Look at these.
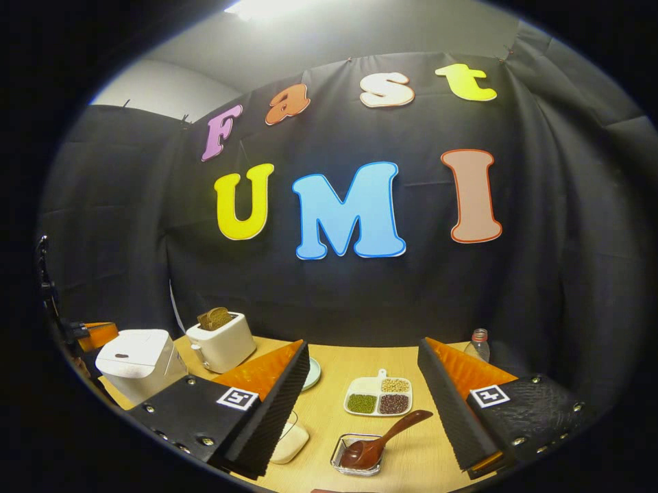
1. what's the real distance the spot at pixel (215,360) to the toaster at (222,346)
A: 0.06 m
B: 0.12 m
A
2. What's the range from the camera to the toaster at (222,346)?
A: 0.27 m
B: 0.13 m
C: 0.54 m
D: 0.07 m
C
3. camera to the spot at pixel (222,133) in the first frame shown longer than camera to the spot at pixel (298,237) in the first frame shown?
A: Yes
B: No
A
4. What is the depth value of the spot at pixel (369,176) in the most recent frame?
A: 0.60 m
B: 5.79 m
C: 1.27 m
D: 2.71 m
A
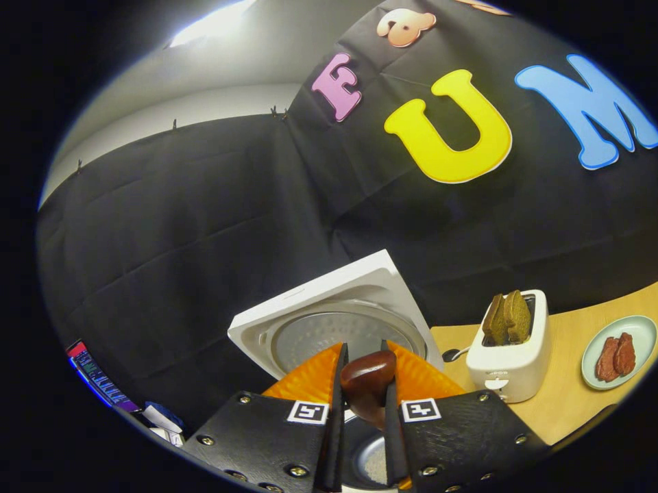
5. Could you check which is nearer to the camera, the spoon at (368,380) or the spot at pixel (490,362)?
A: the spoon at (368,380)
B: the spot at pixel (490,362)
A
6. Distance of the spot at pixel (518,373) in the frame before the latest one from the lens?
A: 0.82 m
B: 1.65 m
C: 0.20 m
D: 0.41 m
D
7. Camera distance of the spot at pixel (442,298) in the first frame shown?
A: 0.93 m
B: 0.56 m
B
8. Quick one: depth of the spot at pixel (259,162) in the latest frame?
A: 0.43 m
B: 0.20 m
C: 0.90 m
C
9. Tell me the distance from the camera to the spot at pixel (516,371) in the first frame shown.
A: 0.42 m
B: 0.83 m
A
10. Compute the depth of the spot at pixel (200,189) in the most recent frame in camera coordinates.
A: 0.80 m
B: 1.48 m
A
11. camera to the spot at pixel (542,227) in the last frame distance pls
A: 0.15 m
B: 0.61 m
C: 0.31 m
C
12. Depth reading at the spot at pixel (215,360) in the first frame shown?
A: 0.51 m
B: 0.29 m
A
